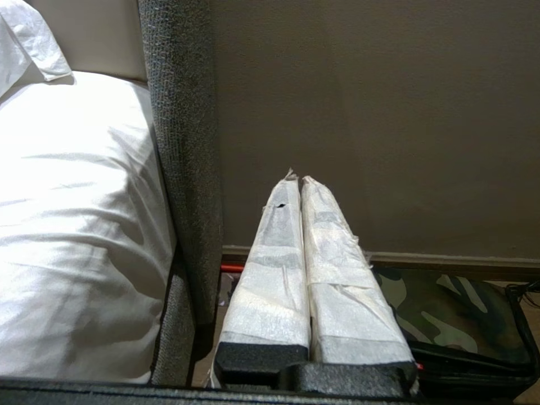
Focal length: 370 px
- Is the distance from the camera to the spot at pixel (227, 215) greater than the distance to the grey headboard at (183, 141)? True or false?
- True
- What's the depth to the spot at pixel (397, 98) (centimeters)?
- It's 70.8 centimeters away.
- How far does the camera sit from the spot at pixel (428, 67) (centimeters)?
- Its depth is about 66.8 centimeters.
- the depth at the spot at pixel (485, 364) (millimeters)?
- Somewhere near 644 millimeters.
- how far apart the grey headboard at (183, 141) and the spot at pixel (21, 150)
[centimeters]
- I get 16.8 centimeters.
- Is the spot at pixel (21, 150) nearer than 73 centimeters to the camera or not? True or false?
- True
